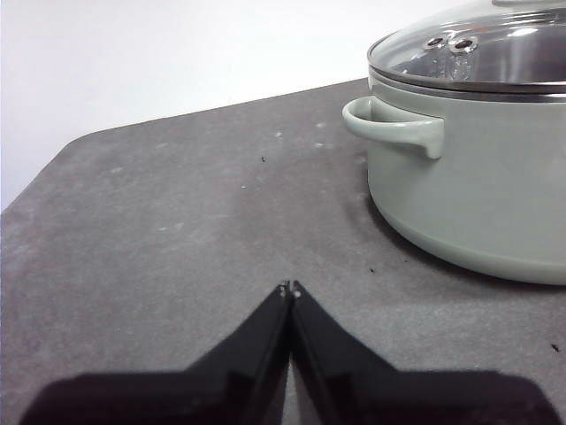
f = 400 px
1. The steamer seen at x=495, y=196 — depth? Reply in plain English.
The camera sees the steamer seen at x=495, y=196 at a depth of 0.227 m.
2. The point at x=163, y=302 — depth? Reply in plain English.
The camera sees the point at x=163, y=302 at a depth of 0.316 m.
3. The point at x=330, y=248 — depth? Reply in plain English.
The camera sees the point at x=330, y=248 at a depth of 0.339 m.
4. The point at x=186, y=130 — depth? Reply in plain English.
The camera sees the point at x=186, y=130 at a depth of 0.666 m.
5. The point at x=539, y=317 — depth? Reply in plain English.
The camera sees the point at x=539, y=317 at a depth of 0.247 m.
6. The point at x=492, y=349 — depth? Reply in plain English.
The camera sees the point at x=492, y=349 at a depth of 0.235 m.
